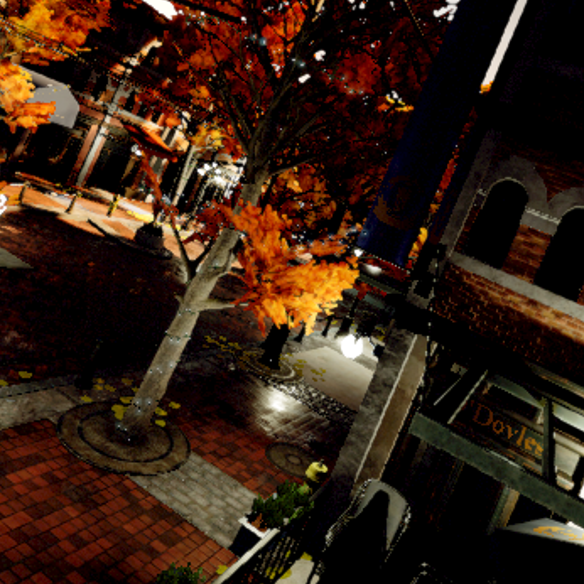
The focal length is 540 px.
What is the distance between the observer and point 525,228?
6.43m

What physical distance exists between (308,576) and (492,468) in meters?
4.36

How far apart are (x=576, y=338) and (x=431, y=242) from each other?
214 centimetres

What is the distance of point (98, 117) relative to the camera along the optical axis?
1068 inches

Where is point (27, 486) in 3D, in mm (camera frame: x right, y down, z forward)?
(-2881, 2101, 7206)

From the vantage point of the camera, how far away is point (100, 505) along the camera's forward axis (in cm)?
732

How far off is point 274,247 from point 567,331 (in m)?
3.67

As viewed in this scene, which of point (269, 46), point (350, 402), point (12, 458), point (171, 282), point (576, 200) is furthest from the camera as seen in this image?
point (269, 46)

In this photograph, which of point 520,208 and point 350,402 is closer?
point 520,208

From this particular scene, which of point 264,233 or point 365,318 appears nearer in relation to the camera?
point 264,233

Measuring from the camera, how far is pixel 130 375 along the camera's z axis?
1071 cm

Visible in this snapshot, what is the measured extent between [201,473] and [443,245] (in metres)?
4.79

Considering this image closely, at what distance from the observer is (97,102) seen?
2649 centimetres

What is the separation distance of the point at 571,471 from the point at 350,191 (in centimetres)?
767

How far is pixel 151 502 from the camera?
7667mm

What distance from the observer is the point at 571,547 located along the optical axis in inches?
198

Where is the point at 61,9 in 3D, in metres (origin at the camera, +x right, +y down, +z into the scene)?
(-6.85, -8.62, 16.54)

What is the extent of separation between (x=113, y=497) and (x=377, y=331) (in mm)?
16011

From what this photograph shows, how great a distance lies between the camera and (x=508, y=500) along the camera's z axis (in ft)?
22.2

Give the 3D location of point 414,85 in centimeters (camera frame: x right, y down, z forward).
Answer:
(180, -305, 741)

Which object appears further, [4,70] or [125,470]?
[4,70]

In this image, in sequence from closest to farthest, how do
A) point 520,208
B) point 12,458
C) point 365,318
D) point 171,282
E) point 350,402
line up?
point 520,208 < point 12,458 < point 350,402 < point 171,282 < point 365,318

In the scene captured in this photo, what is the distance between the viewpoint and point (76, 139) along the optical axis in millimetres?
27039
